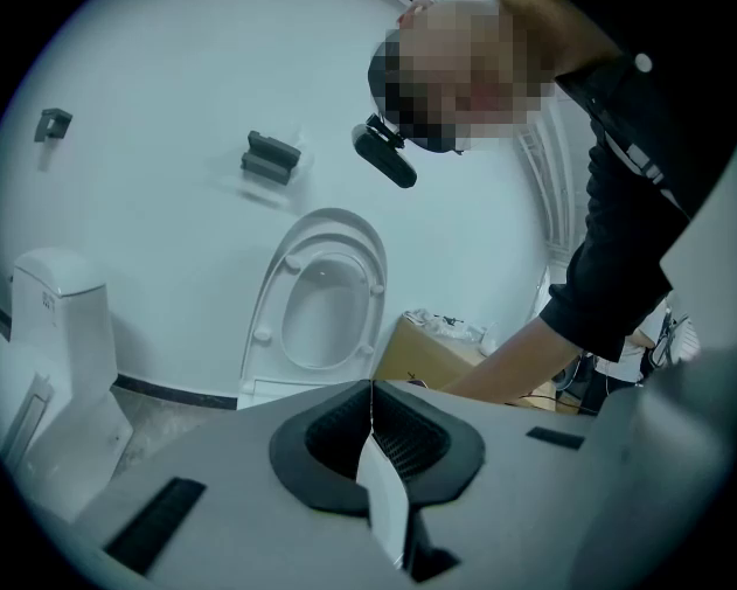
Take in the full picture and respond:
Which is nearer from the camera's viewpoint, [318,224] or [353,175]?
[318,224]

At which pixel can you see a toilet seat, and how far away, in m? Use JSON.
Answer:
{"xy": [322, 311], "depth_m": 0.546}

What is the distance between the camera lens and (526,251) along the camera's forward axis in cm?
169.1

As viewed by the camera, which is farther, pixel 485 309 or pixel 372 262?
pixel 485 309

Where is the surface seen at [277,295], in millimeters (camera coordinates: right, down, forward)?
(-234, 0, 424)

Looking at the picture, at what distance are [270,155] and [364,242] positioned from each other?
1.499 ft

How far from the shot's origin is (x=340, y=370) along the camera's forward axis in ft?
1.719

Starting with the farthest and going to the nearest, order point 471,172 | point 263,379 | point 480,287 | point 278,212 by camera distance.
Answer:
point 480,287 > point 471,172 > point 278,212 > point 263,379

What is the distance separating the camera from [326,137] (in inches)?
21.87

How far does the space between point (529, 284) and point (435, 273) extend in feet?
7.215

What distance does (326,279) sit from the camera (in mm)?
535

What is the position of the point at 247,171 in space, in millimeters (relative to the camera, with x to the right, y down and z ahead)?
(-457, -463, 501)

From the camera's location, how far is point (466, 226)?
108.0 centimetres

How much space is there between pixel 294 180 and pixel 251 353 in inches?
24.81

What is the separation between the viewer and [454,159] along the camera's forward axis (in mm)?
835

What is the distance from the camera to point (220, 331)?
0.620m

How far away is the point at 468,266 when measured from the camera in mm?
1241

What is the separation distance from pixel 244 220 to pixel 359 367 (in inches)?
26.99
